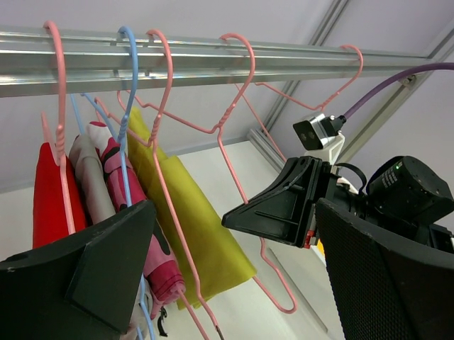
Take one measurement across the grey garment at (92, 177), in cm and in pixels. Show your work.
True span: about 2.8 cm
Opposite edges: (80, 182), (102, 174)
Apparent span = sqrt((102 - 80)^2 + (182 - 174)^2) = 23 px
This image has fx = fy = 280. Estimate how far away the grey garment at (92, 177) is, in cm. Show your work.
Distance = focal length * true span / apparent span = 280 * 2.8 / 23 = 34.1 cm
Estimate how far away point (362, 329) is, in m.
0.095
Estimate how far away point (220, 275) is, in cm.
35.5
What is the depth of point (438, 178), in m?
0.294
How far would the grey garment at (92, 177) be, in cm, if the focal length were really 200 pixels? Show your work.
Distance = focal length * true span / apparent span = 200 * 2.8 / 23 = 24.3 cm
